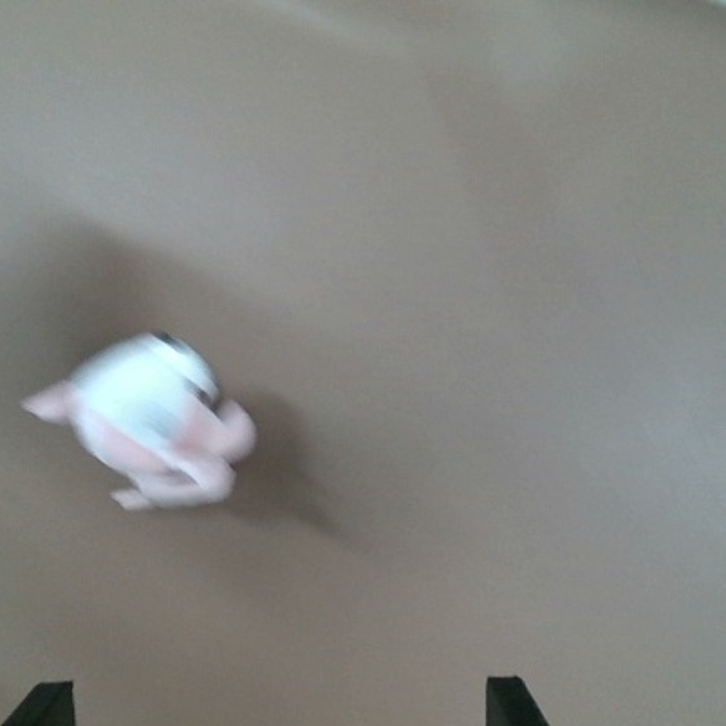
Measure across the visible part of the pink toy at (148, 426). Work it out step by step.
True span: about 10.8 cm
Opposite edges: (109, 465), (208, 368)
Span in pixels = sqrt((208 - 109)^2 + (465 - 368)^2) = 139 px
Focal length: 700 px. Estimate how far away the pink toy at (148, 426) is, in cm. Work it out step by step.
Depth = focal length * true span / span in pixels = 700 * 10.8 / 139 = 54.4 cm
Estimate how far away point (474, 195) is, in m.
0.62
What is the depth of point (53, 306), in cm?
72.8
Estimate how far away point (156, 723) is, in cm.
69.9
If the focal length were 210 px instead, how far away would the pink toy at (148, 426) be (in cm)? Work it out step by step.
Depth = focal length * true span / span in pixels = 210 * 10.8 / 139 = 16.3 cm
